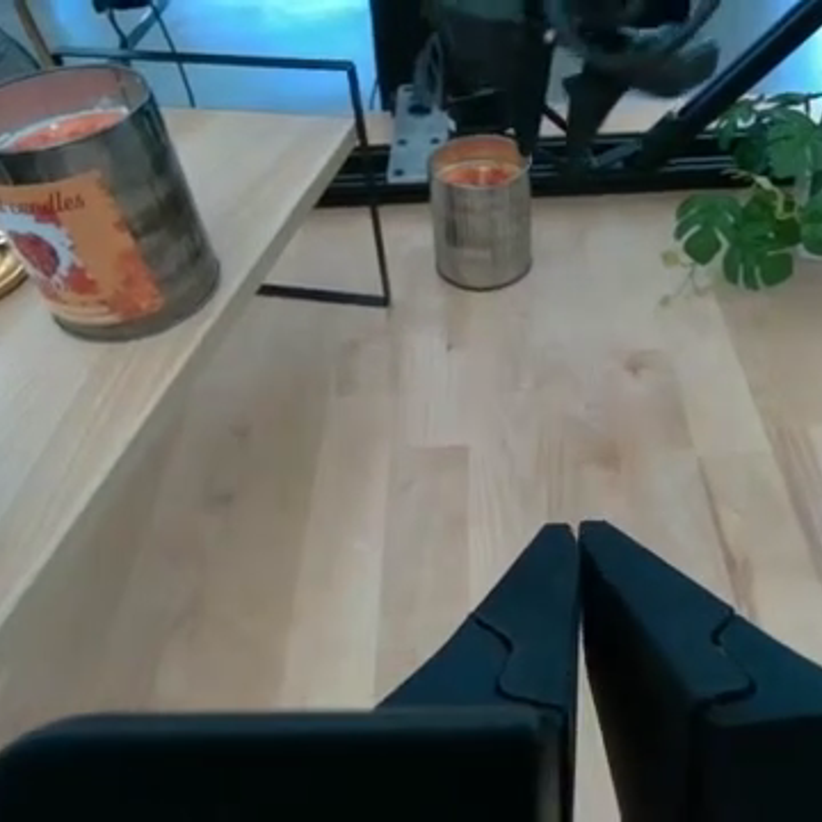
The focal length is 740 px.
Camera distance of the metal candle tin at (x=85, y=190)?

277 mm

check: width of the metal candle tin at (x=85, y=190) < 40 mm?

no

Along its longest axis, how long is the metal candle tin at (x=85, y=190)?

115 mm

